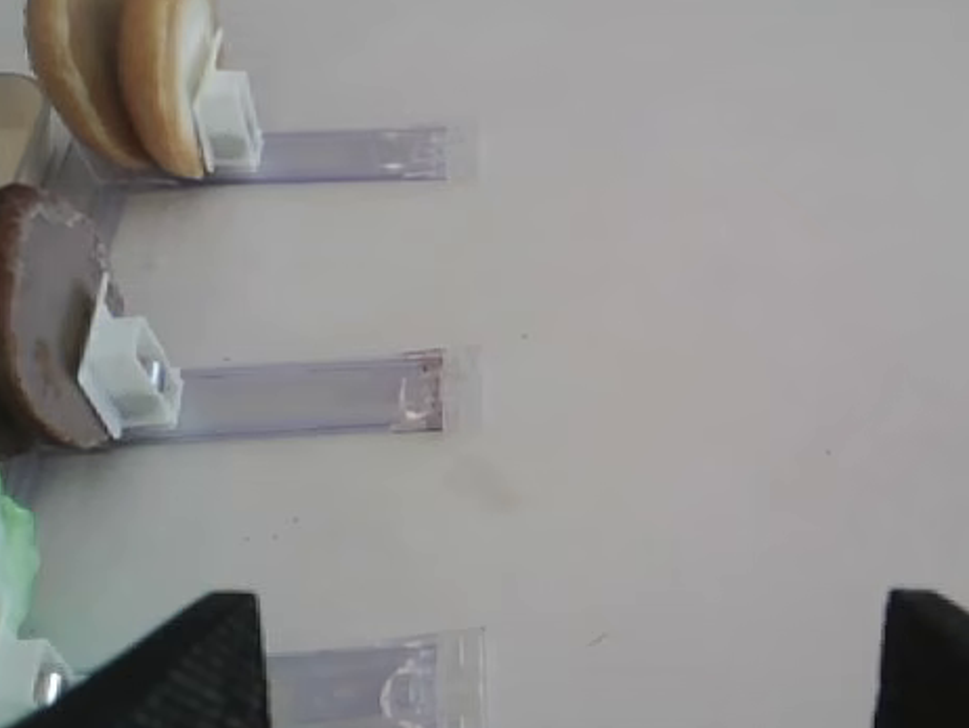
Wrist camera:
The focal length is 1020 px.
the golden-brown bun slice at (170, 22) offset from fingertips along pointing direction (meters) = 0.27
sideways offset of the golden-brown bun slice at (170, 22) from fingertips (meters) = 0.13 left
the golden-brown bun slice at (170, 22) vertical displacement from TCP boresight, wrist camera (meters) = 0.07 up
